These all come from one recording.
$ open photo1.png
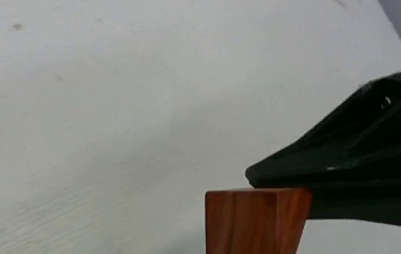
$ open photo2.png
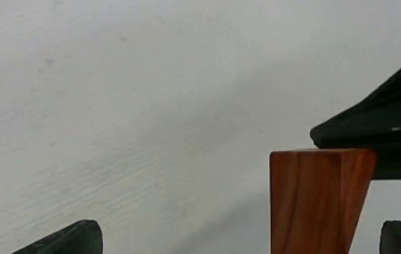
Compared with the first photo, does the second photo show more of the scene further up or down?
Down

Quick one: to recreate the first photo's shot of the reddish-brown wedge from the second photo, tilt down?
No

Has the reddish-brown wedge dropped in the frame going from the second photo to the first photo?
Yes

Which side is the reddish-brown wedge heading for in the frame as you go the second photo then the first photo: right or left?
Left

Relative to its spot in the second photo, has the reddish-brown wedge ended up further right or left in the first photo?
Left

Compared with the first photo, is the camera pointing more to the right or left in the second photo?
Left

